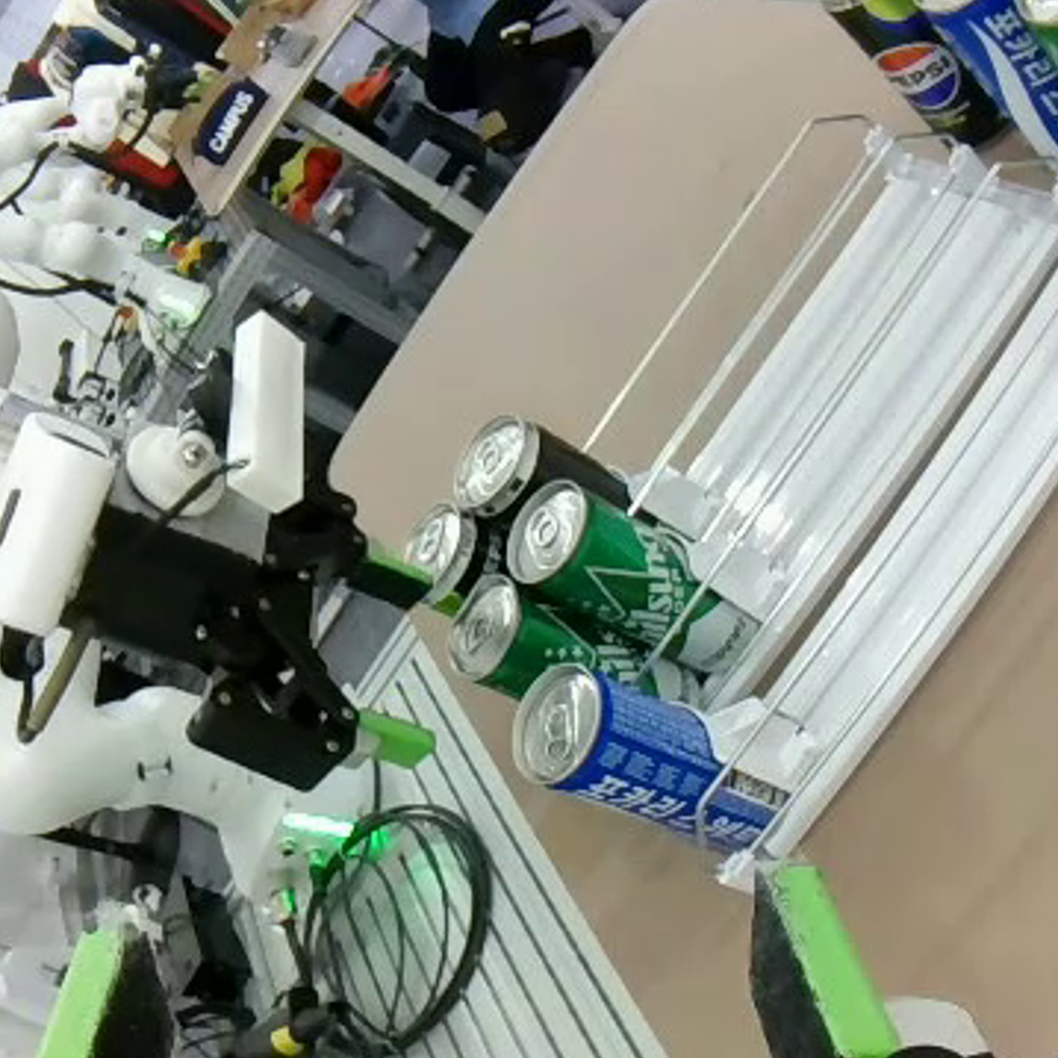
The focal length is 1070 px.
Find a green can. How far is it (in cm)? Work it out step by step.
Position in the image: (611, 570)
Opposite edges: (612, 625), (658, 529)
Apparent size = √((658 - 612)² + (625 - 529)²) = 106 px
Physical size ≈ 5.1 cm
Depth = focal length · physical size / apparent size = 1070 · 5.1 / 106 = 51.5 cm
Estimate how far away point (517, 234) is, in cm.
94.2
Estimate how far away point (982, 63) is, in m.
0.445
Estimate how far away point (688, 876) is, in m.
0.540
